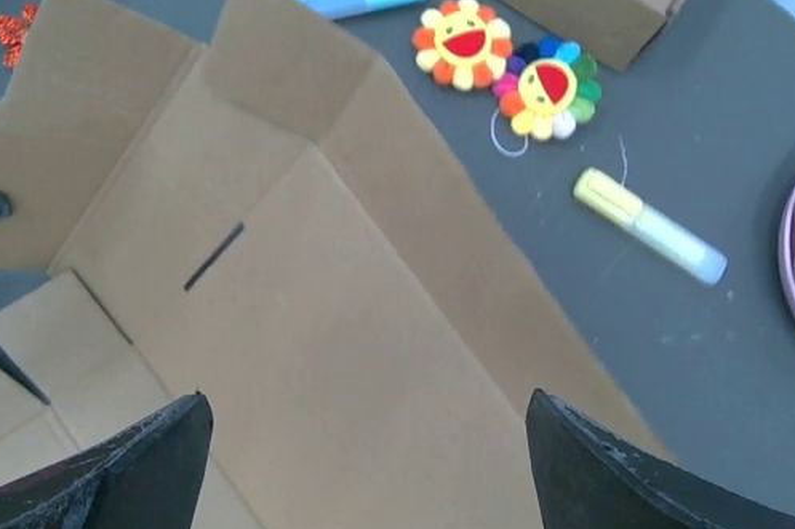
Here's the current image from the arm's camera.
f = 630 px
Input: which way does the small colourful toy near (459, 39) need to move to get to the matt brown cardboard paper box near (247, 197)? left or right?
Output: left
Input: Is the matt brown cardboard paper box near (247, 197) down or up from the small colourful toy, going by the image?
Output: down
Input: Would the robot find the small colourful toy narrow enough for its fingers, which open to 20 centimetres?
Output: Yes.
